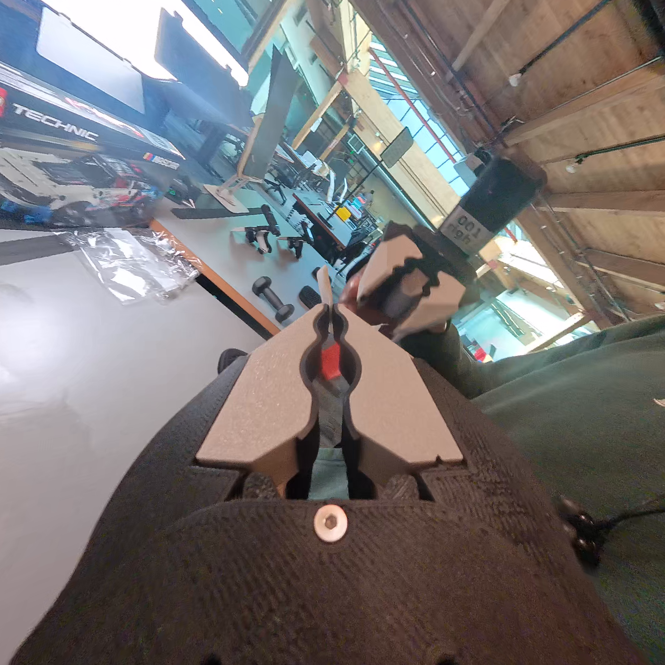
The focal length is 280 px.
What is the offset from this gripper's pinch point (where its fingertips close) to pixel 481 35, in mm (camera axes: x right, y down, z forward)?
(1592, -3153, 2819)

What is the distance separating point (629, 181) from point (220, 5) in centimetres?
639.6

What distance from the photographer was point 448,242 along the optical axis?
0.269 m

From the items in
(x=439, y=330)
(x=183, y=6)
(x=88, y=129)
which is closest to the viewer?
(x=439, y=330)

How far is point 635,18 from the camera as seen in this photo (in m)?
2.064

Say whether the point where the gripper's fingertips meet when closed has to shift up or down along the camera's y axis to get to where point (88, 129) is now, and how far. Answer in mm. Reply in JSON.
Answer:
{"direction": "up", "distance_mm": 352}

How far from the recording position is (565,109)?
9.621 feet

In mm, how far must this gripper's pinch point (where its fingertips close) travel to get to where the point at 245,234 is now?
1202

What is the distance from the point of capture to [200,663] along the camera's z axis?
0.036 meters

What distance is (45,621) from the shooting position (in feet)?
0.140

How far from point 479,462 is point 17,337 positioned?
644 mm

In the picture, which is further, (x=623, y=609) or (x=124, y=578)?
(x=623, y=609)

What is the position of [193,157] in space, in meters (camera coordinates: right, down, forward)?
(-1.847, -2.324, 3.695)

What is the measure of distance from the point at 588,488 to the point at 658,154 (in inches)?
168.10

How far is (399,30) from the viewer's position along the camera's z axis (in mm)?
4024

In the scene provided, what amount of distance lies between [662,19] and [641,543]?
9.409 feet

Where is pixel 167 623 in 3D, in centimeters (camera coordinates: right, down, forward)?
(-2.3, 4.1, 3.9)

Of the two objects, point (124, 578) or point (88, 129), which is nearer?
point (124, 578)

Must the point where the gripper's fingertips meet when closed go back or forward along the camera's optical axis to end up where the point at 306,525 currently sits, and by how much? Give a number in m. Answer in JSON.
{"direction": "back", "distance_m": 0.103}

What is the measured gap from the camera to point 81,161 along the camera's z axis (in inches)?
20.97

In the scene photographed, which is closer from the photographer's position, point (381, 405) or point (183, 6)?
point (381, 405)

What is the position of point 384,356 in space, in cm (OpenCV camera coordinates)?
(1.8, 0.8, 9.7)

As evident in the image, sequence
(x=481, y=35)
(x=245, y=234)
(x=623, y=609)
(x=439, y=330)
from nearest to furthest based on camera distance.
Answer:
(x=623, y=609)
(x=439, y=330)
(x=245, y=234)
(x=481, y=35)

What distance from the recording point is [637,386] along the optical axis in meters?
0.226

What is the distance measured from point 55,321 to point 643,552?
2.450ft

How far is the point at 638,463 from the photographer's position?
17.6 cm

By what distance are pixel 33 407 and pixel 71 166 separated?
44.6 cm
